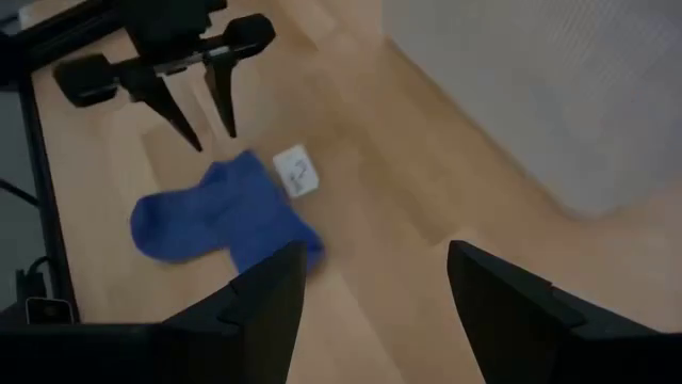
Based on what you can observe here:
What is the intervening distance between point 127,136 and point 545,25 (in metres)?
0.471

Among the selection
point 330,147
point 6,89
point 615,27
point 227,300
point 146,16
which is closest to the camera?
point 227,300

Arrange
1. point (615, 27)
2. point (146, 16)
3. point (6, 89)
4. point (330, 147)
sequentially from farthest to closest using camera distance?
point (6, 89) → point (330, 147) → point (146, 16) → point (615, 27)

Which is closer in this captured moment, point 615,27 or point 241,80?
point 615,27

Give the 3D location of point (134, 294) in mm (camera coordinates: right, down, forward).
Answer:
(-212, 103, 350)

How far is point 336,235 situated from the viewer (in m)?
0.348

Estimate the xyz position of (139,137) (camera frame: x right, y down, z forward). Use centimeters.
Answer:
(-26.2, -7.3, 44.3)

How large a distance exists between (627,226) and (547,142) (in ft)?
0.389

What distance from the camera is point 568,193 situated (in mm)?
303

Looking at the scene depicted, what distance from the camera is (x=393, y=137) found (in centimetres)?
38.9

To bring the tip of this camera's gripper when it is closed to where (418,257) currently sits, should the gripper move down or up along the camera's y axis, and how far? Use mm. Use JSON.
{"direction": "down", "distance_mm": 42}

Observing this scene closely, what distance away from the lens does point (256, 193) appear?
36.2cm

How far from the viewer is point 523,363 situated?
0.068 m

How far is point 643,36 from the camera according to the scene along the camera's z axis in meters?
0.178

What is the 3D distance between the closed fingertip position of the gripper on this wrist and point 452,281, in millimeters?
24

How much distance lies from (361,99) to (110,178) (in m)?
0.323

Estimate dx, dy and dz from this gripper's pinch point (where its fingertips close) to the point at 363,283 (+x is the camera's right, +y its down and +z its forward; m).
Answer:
(0.010, 0.065, 0.214)

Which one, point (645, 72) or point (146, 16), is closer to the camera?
point (645, 72)

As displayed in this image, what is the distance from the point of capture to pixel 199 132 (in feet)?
1.414

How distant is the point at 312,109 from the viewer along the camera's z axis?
1.384 ft

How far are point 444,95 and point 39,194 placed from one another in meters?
0.510

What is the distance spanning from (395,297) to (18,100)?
0.609 metres

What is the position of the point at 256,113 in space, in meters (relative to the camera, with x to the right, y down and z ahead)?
(-0.107, -0.100, 0.432)

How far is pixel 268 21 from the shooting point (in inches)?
13.36

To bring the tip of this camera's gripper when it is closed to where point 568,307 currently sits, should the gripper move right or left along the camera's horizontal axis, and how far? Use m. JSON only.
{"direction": "right", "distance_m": 0.031}

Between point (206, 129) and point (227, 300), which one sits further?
point (206, 129)

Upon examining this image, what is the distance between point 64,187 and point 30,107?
0.176 m
